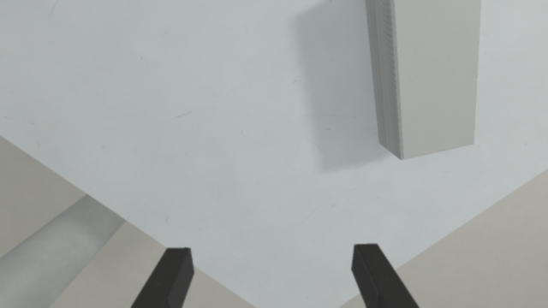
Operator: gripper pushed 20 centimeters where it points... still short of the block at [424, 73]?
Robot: no
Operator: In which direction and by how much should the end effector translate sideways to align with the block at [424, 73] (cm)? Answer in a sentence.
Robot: With respect to the gripper tips, the lateral displacement of the block at [424, 73] is 10.0 centimeters to the right.
